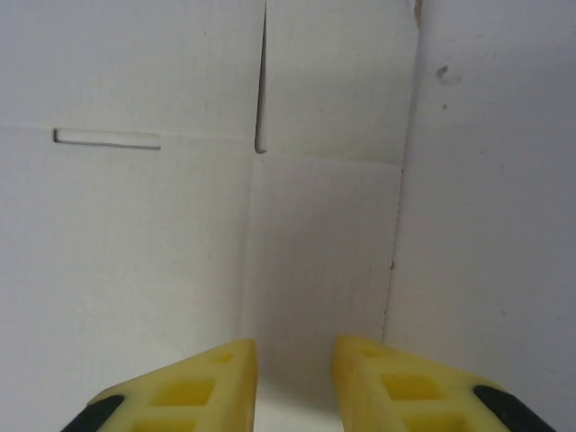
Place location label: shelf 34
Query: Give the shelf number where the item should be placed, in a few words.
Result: Shelf 34
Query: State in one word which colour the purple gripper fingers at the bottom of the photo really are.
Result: Yellow
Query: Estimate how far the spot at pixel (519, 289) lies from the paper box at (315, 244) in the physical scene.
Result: About 47 mm.
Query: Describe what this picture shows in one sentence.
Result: Two yellow gripper fingers with black parts reach over pale, creased cardboard that has a slit and a narrow slot cut in it.
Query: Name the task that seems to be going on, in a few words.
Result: Handling a cardboard box
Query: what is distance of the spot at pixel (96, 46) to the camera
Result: Depth: 99 mm.
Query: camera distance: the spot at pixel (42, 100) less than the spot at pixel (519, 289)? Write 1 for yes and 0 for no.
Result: 0
